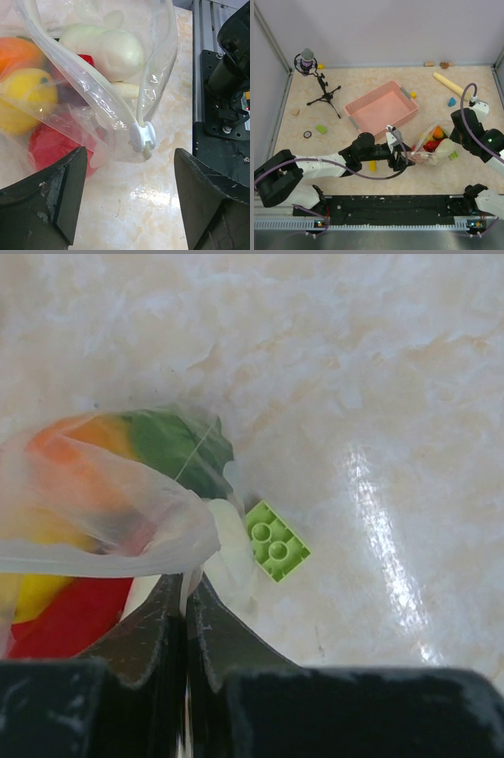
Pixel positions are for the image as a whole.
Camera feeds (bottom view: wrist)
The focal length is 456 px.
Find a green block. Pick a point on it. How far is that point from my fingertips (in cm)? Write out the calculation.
Where the fingertips would meet: pixel (184, 572), depth ≈ 14.9 cm
Green block: pixel (276, 538), depth ≈ 30.2 cm
Forward = object depth - fingertip depth = 30.2 - 14.9 = 15.3 cm
Right of the fingertips ≈ 5.6 cm
Down from the fingertips ≈ -0.1 cm
Straight-line distance = √(forward² + right² + down²) = √(15.3² + 5.6² + (-0.1)²) = 16.3 cm
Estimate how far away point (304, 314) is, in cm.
30.7
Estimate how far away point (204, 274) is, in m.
0.315
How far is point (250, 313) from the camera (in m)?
0.312
